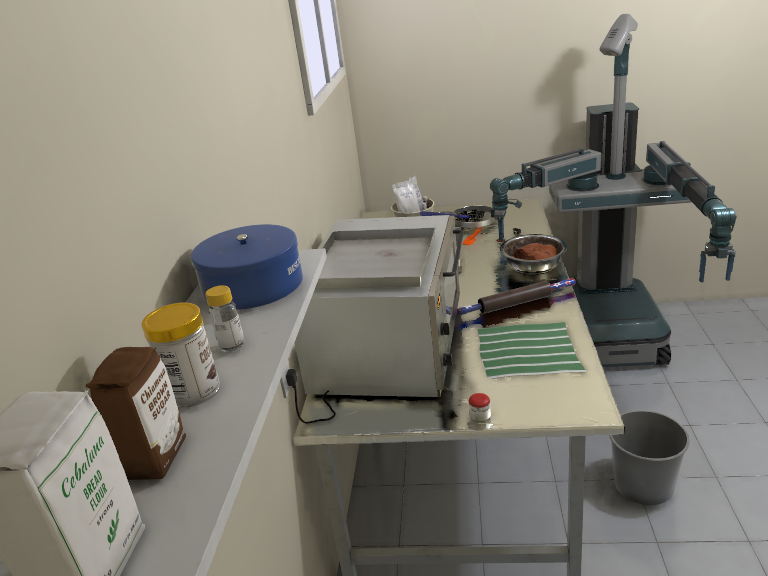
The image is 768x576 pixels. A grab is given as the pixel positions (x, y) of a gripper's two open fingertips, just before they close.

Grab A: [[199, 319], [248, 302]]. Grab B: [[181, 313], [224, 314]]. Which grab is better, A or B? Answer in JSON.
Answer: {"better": "A", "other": "slips"}

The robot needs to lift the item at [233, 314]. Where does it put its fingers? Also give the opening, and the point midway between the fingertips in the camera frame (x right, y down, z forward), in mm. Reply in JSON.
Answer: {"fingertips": [[203, 313], [241, 303]], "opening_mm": 61, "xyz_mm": [-257, 33, 1024]}

